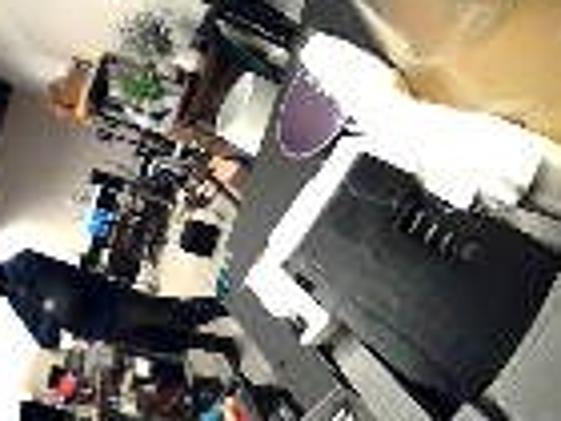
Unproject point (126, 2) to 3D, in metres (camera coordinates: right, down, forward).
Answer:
(-0.643, -0.939, 1.104)

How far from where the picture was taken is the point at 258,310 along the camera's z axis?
517 millimetres

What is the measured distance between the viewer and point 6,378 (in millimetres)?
3636

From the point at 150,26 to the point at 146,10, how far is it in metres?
0.140

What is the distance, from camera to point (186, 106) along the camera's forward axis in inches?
51.51

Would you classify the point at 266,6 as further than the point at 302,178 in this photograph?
Yes

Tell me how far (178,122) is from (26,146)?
436.0cm

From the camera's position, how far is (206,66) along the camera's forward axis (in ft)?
4.219

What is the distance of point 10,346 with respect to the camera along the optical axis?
3701 millimetres

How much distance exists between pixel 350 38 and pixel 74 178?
5.027m

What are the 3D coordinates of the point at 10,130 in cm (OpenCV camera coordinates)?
(-420.4, -126.6, 366.4)

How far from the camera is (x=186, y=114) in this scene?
1291mm

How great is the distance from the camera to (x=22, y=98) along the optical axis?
12.102 feet

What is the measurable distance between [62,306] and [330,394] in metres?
1.496

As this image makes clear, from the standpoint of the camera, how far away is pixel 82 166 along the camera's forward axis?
14.049 ft

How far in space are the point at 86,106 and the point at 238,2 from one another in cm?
138.6

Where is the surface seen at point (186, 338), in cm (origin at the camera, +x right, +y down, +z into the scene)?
(-62.1, 90.7, 204.1)

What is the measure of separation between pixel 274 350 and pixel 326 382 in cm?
11.7

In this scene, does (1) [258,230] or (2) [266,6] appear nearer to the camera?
(1) [258,230]

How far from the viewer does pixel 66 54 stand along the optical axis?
1864 mm
